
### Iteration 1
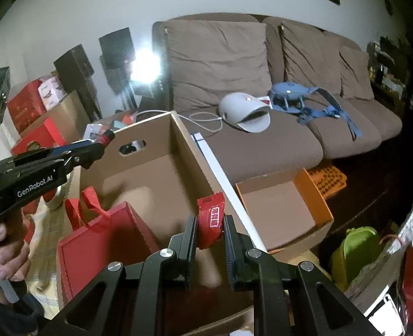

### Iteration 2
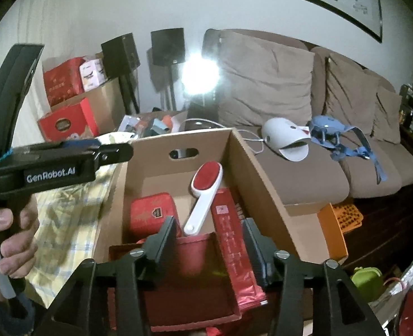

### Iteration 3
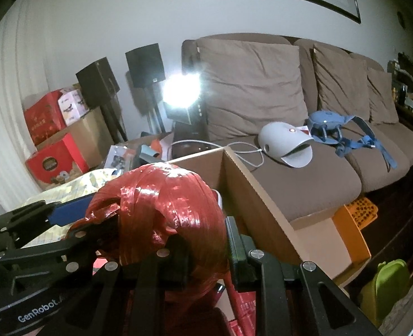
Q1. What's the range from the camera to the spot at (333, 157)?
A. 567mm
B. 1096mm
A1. A

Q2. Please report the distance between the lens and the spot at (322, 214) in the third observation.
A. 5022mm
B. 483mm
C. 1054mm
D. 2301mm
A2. B

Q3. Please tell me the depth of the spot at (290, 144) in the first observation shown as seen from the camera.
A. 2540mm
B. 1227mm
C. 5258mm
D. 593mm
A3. D

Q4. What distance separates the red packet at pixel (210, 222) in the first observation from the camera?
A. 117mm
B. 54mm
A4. A

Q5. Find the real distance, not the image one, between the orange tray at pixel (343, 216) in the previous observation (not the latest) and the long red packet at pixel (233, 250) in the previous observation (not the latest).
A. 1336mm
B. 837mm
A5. B

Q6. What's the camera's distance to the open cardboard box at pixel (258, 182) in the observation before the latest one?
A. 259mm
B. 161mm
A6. A

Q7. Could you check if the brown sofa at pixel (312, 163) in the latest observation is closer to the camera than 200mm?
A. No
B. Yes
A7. A

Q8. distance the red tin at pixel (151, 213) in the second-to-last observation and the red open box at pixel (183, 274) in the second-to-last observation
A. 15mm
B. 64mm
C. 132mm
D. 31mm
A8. C

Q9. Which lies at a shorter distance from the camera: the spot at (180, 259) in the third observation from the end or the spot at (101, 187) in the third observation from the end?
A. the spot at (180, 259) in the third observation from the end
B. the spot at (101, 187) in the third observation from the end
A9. A

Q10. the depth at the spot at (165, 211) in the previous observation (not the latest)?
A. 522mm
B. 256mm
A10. B

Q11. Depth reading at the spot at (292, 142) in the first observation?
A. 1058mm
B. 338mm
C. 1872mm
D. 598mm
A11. D

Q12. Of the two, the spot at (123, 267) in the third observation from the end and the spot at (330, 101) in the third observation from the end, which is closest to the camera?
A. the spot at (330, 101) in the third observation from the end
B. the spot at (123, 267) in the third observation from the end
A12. B

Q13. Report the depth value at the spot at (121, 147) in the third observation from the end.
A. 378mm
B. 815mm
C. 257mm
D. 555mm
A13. A

